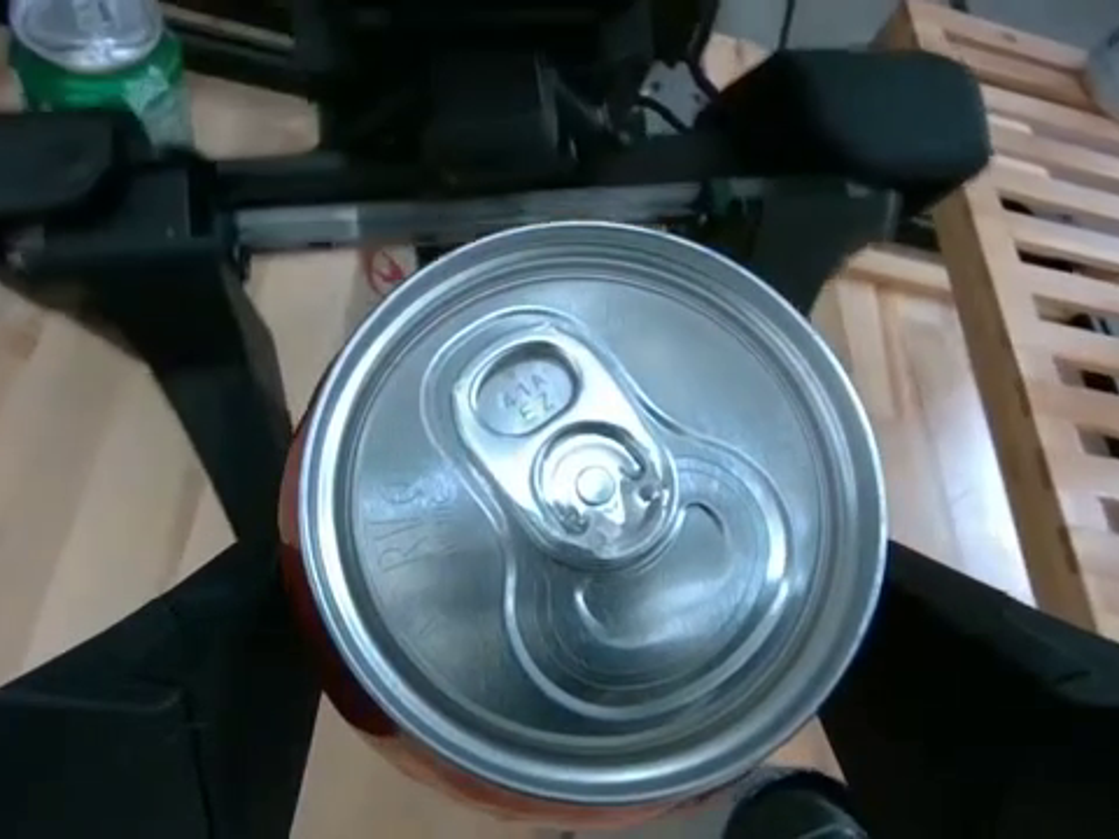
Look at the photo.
The can at (583, 509) width?
[A] 8.1 centimeters
[B] 5.5 centimeters
[B]
